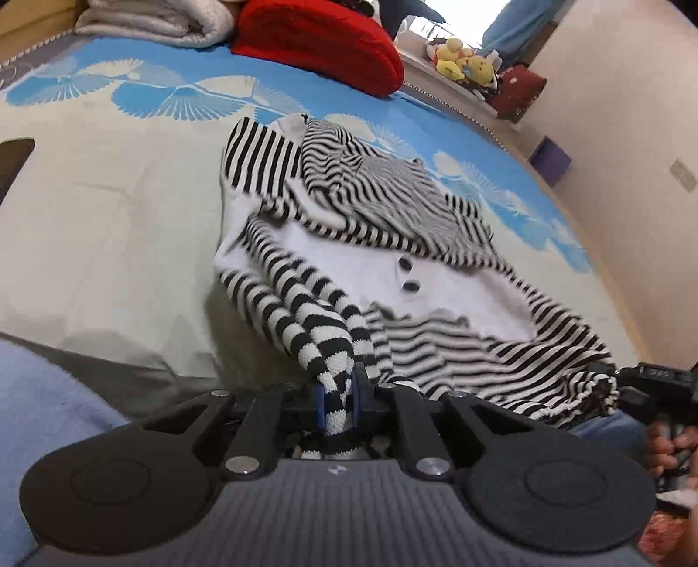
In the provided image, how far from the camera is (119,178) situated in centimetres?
31.7

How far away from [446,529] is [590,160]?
2.009 metres

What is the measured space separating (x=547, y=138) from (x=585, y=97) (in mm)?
403

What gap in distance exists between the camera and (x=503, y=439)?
6.3cm

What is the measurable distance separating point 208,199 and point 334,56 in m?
0.781

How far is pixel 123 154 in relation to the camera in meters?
0.340

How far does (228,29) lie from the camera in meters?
0.692

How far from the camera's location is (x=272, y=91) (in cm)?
64.3

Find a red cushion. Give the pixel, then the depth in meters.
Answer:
(318,44), 0.774 meters

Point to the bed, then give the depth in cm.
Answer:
[109, 209], 28.9 cm

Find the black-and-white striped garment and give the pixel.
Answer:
[349, 235]

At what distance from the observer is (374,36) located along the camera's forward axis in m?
0.770

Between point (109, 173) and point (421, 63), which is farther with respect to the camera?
point (421, 63)

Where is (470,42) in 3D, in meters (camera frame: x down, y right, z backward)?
(-1.815, 0.937, -1.710)

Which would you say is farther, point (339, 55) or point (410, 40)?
point (410, 40)

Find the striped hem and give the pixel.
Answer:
[567,392]

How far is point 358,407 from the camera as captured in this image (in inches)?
3.92

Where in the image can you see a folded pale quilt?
[161, 22]

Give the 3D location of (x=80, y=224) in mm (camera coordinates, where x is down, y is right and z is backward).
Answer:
(-73, -283, -261)

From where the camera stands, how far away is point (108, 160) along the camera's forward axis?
1.061 feet

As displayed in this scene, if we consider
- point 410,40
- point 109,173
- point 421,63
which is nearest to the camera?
point 109,173

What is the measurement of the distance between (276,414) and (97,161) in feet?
1.429
